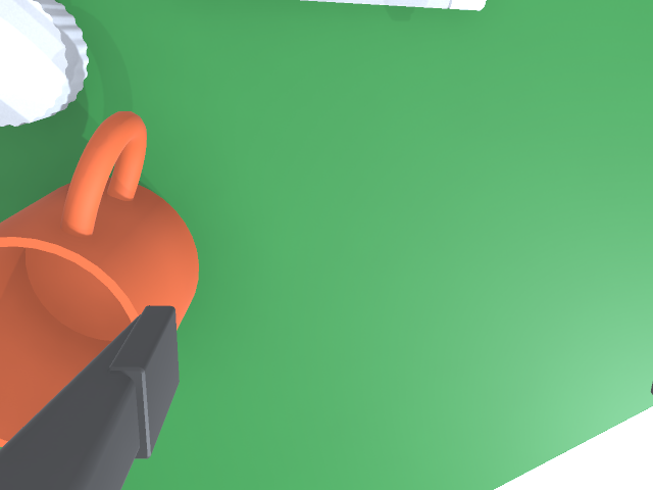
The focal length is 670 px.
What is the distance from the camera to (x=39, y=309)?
0.283 meters

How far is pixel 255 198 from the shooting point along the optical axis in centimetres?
27.6

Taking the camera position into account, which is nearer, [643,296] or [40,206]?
[40,206]

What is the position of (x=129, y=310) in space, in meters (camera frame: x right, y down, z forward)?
(-0.060, 0.020, 0.204)

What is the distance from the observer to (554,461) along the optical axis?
3.550 feet

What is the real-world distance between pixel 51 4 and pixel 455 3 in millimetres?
147

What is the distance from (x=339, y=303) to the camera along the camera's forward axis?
0.951ft

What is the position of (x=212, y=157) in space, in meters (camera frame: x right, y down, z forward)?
(-0.046, -0.035, 0.270)

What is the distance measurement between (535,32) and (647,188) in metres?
0.080

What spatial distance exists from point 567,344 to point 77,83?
232 millimetres

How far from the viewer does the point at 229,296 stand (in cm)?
28.9

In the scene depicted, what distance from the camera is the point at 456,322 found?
0.292 m

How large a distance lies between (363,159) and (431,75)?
4.2 centimetres

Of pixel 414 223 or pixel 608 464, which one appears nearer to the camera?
pixel 414 223

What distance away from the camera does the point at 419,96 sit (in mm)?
262

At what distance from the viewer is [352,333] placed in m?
0.294

